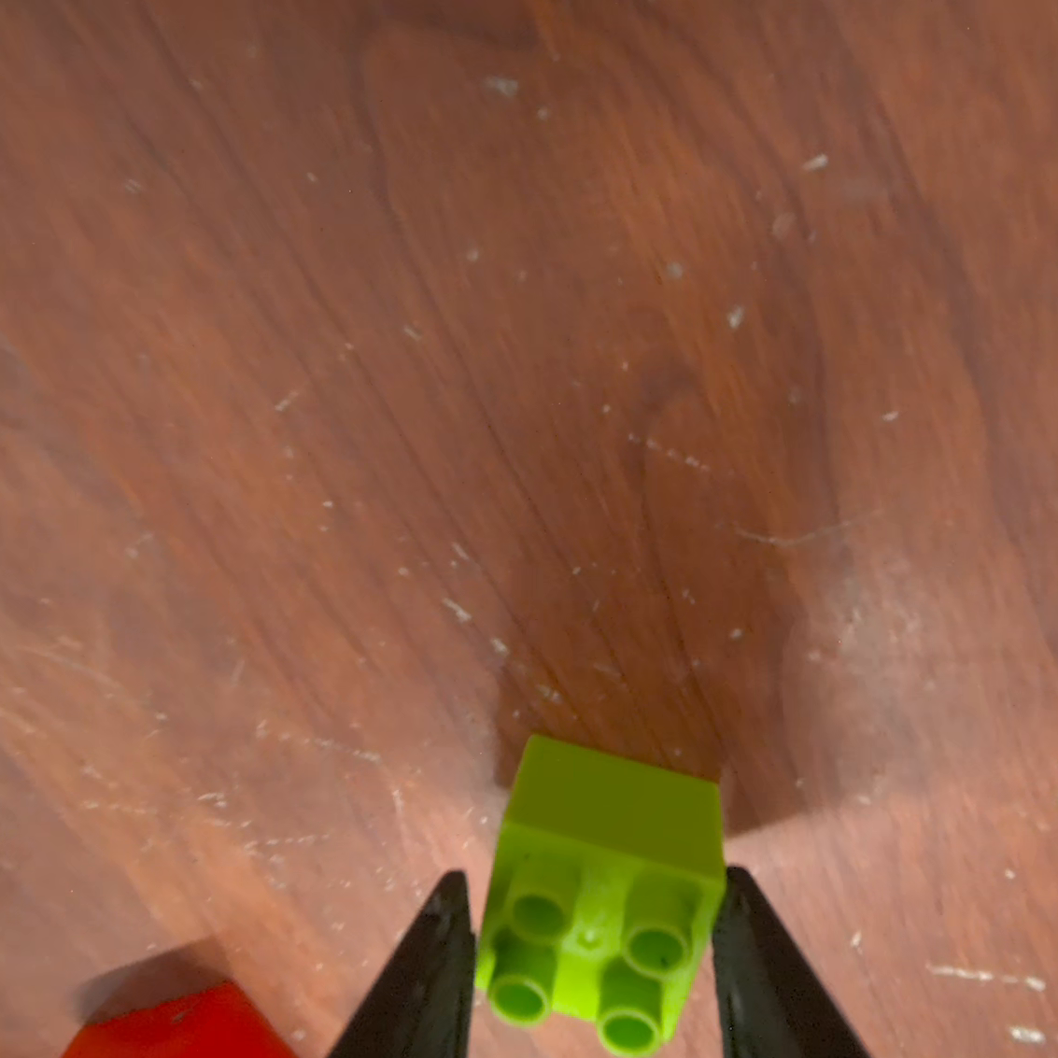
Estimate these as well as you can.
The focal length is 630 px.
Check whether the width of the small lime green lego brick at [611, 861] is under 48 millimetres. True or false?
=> true
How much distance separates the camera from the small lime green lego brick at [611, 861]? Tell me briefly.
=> 87 millimetres, roughly.
